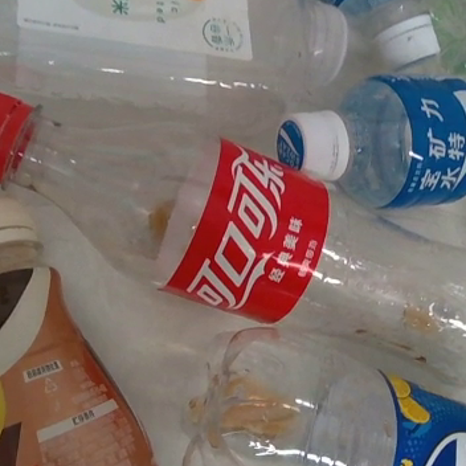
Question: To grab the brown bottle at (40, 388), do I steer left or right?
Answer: Left

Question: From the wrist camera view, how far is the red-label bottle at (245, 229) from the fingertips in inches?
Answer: 3.4 inches

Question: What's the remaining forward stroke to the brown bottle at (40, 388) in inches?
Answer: 1.7 inches

